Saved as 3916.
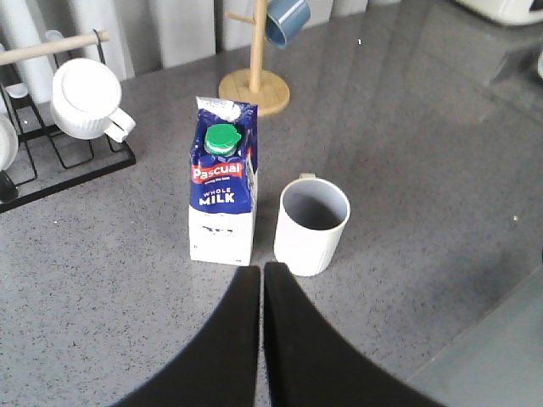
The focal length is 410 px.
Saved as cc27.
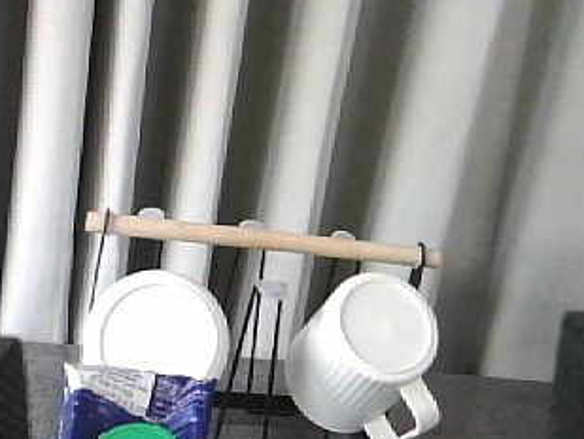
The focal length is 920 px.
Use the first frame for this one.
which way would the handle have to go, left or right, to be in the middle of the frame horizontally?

right

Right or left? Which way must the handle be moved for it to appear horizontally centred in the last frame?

left

